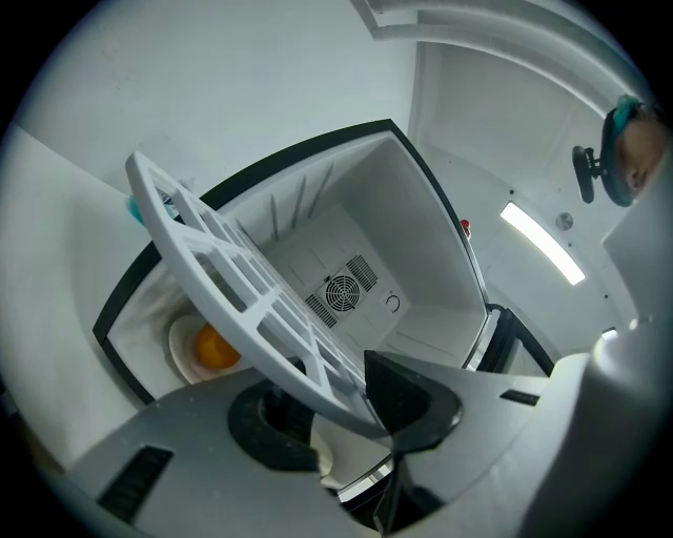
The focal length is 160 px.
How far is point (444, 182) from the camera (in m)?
1.722
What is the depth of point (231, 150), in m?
0.443
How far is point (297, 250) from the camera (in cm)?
32.8
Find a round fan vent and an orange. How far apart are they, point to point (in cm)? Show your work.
Round fan vent: pixel (342, 294), depth: about 35.0 cm
Orange: pixel (216, 353), depth: about 15.2 cm
Gap in the image plane: about 16.4 cm
Depth gap = 35.0 - 15.2 = 19.8 cm
Straight-line distance = sqrt(gap in the image plane^2 + depth gap^2) = sqrt(16.4^2 + 19.8^2) = 25.7 cm
